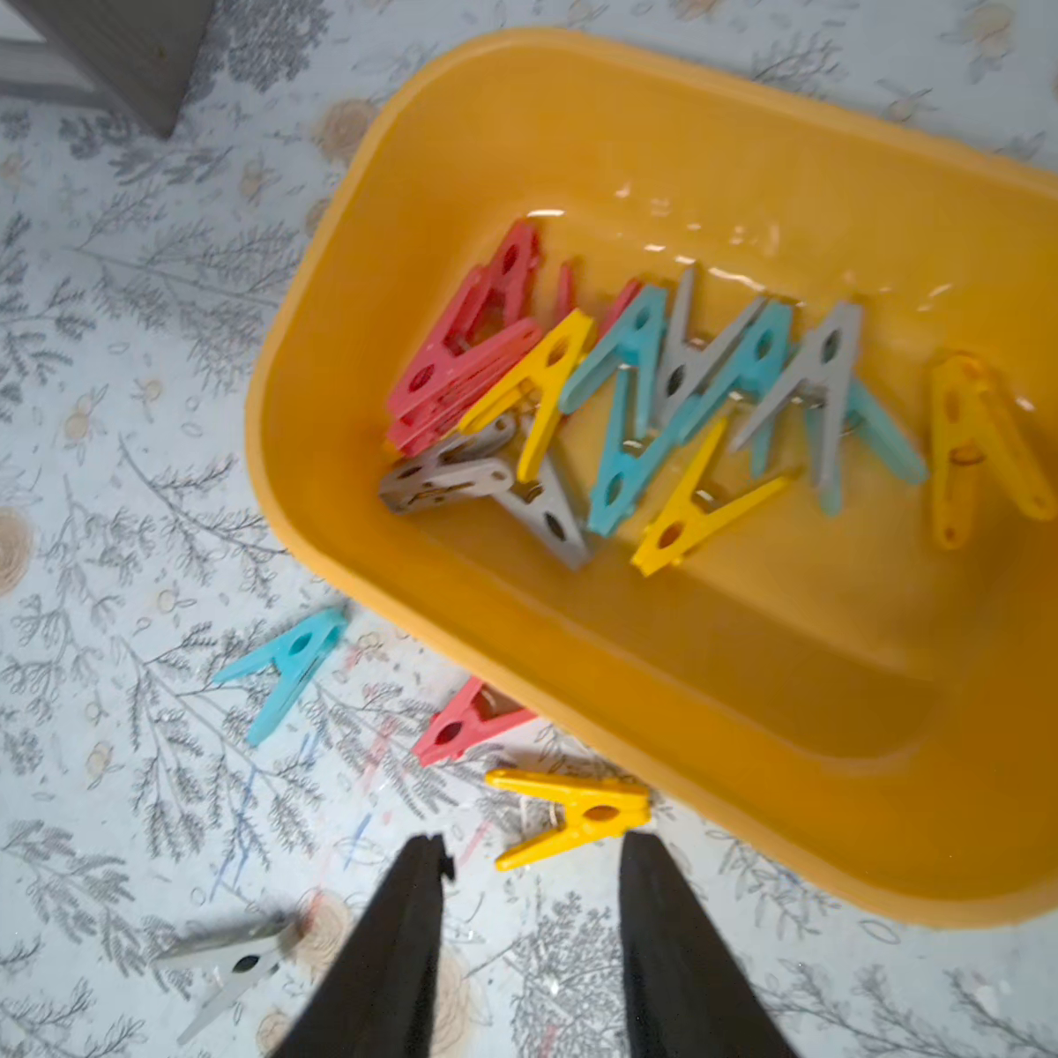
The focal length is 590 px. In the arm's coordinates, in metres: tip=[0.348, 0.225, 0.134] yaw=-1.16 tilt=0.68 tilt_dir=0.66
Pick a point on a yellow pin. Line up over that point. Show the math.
Yellow pin: pixel (570, 810)
Where the gripper would land: (600, 748)
Offset right in the picture ≈ -0.009 m
Offset up in the picture ≈ -0.017 m
Picture right, in the arm's axes = (cos(yaw), sin(yaw)) = (cos(-1.16), sin(-1.16)) = (0.399, -0.917)
Picture up, in the arm's axes = (-sin(yaw), cos(yaw)) = (0.917, 0.399)
Move = offset right * picture right + offset up * picture up = -0.009 * (0.399, -0.917) + (-0.017) * (0.917, 0.399) = (-0.019, 0.001) m
Target = tip + move = (0.348, 0.225) + (-0.019, 0.001) = (0.329, 0.226) m
Length of the move = sqrt((-0.019)^2 + 0.001^2) = 0.019 m
Lined up to begin with (within 0.02 m)? 0.019 < 0.02, so yes
